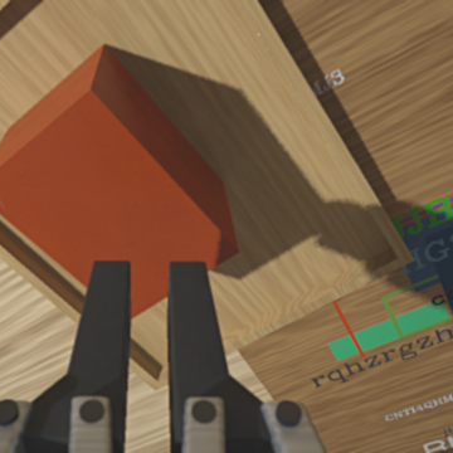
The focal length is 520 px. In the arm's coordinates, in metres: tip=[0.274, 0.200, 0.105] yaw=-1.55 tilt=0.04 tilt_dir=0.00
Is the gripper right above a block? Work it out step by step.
Block: pixel (108, 183)
Going straight down, the gripper lands at: (150, 221)
Error right in the image ≈ -0.013 m
Error up in the image ≈ 0.013 m
Image right, in the arm's axes = (cos(yaw), sin(yaw)) = (cos(-1.55), sin(-1.55)) = (0.021, -1.000)
Image up, in the arm's axes = (-sin(yaw), cos(yaw)) = (1.000, 0.021)
Move = error right × image right + error up × image up = -0.013 × (0.021, -1.000) + 0.013 × (1.000, 0.021) = (0.013, 0.013) m
Target = tip + move = (0.274, 0.200) + (0.013, 0.013) = (0.287, 0.213) m
Length of the move = √(0.013² + 0.013²) = 0.018 m
Lined up (within 0.02 m)? 0.018 < 0.02, so yes
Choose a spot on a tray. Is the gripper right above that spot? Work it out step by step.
Tray: pixel (214, 103)
Going straight down, the gripper lands at: (150, 221)
Error right in the image ≈ 0.023 m
Error up in the image ≈ 0.022 m
Image right, in the arm's axes = (cos(yaw), sin(yaw)) = (cos(-1.55), sin(-1.55)) = (0.021, -1.000)
Image up, in the arm's axes = (-sin(yaw), cos(yaw)) = (1.000, 0.021)
Move = error right × image right + error up × image up = 0.023 × (0.021, -1.000) + 0.022 × (1.000, 0.021) = (0.022, -0.023) m
Target = tip + move = (0.274, 0.200) + (0.022, -0.023) = (0.296, 0.177) m
Length of the move = √(0.022² + (-0.023)²) = 0.032 m
Lined up (within 0.02 m)? 0.032 ≥ 0.02, so no
